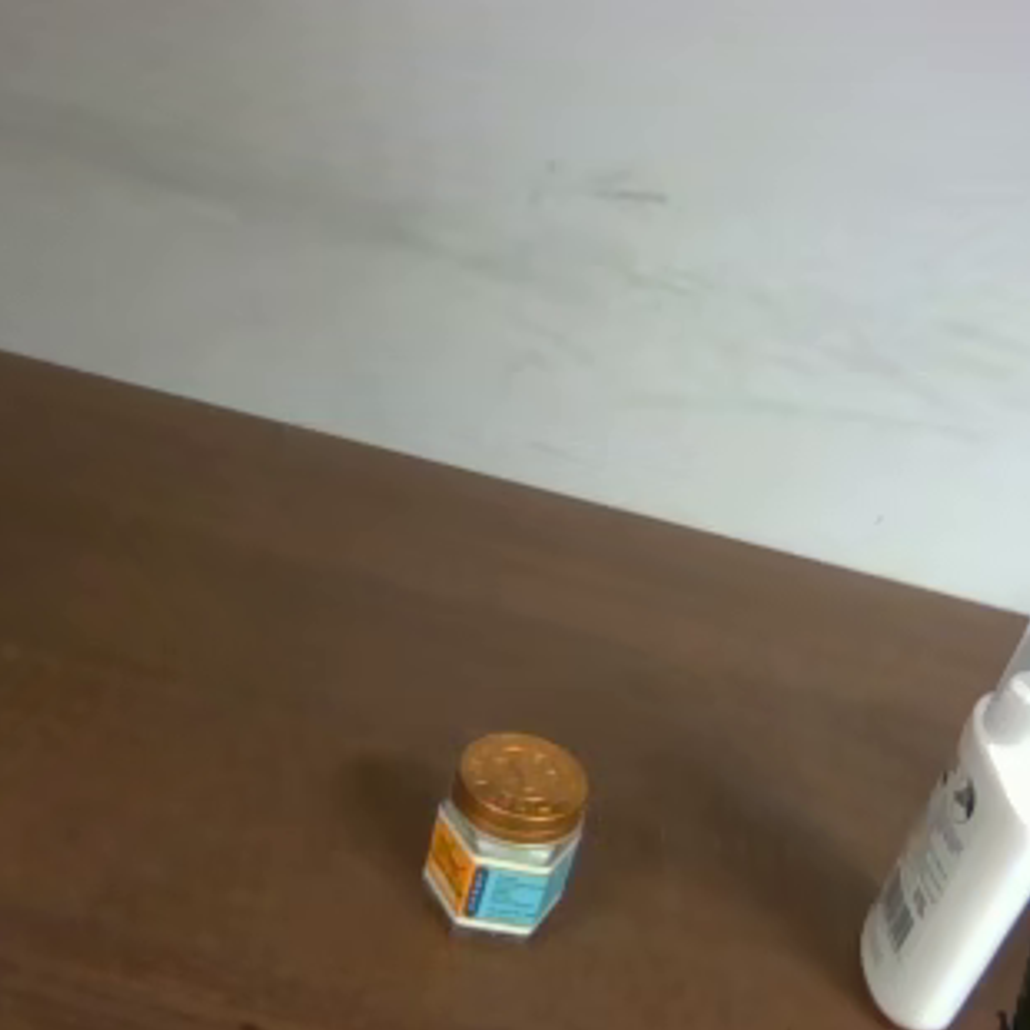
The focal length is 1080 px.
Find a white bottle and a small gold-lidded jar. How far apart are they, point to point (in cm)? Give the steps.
White bottle: at (1008, 802), depth ≈ 29.0 cm
Small gold-lidded jar: at (506, 842), depth ≈ 31.2 cm
Offset in the image plane ≈ 13.6 cm
Depth offset = 31.2 − 29.0 = 2.2 cm
Straight-line distance = √(offset in the image plane² + depth offset²) = √(13.6² + 2.2²) = 13.8 cm
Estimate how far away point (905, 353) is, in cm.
58.0
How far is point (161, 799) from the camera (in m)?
0.354
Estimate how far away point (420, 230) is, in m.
0.587
